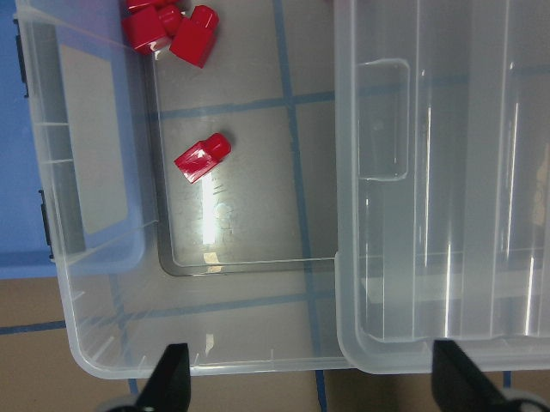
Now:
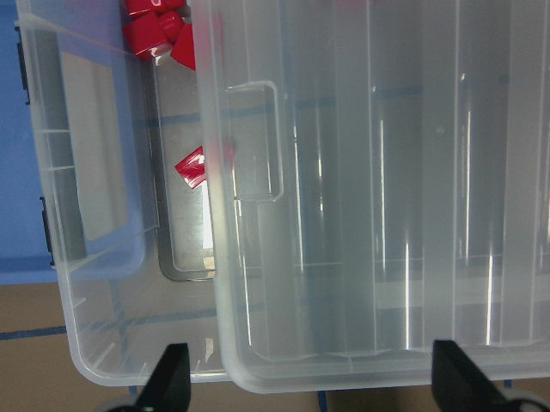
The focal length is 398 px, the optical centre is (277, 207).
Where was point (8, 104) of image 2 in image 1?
[7, 98]
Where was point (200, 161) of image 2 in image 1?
[199, 155]
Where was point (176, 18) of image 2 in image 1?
[175, 12]
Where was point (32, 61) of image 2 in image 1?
[30, 54]
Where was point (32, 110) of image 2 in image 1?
[31, 103]
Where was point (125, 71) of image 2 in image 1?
[125, 65]
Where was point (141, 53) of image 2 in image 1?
[140, 47]
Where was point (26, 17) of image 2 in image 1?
[24, 10]
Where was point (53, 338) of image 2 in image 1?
[52, 333]
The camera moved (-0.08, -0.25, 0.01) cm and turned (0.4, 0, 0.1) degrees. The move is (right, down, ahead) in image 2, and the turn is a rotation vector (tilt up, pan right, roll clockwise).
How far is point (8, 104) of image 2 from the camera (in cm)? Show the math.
In image 1: (7, 98)
Lens distortion: small
Without the rotation = (7, 98) rotated by (-0.4, 0, -0.1) degrees = (7, 101)
Disparity in y = 101 − 104 = -3 px, too small to triangulate
Depth ≈ 44.1 cm
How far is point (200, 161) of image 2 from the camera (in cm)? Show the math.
In image 1: (199, 155)
Lens distortion: small
Without the rotation = (199, 155) rotated by (-0.4, 0, -0.1) degrees = (199, 158)
Disparity in y = 158 − 161 = -3 px, too small to triangulate
Depth ≈ 42.2 cm
